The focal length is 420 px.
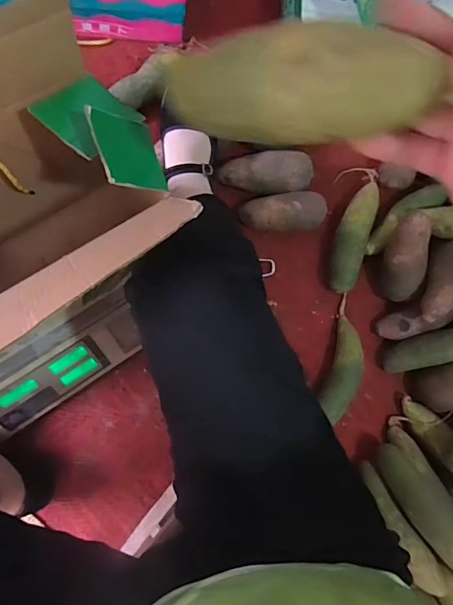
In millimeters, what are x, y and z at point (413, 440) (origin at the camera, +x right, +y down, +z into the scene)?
(332, 244, 744)

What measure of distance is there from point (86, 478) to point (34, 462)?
83 millimetres

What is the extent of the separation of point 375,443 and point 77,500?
19.87 inches

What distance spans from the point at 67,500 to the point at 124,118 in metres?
0.57

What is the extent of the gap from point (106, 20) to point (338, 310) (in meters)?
0.66

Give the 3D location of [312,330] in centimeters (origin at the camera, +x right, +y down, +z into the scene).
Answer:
(15.8, 5.2, 76.7)

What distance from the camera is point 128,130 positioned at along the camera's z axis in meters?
0.37

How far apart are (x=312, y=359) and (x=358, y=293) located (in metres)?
0.16

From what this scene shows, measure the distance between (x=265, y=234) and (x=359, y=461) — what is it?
430mm

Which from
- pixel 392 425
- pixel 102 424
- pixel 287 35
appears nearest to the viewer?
pixel 287 35

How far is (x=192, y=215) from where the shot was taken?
0.29 metres

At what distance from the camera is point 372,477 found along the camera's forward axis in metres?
0.69

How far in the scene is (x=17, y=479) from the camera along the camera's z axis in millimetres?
566

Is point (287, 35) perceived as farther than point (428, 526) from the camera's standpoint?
No

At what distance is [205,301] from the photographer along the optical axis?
1.121 ft

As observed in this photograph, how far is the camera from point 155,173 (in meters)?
0.39

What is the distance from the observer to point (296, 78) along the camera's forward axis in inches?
7.95

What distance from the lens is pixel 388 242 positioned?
746 mm

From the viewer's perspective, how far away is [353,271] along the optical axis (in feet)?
2.44

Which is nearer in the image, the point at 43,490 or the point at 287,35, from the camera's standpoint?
the point at 287,35

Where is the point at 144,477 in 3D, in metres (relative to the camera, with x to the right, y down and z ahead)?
(-0.134, 0.286, 0.686)

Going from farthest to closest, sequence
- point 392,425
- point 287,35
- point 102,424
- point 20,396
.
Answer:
point 392,425 > point 102,424 > point 20,396 > point 287,35

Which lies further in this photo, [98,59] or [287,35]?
[98,59]
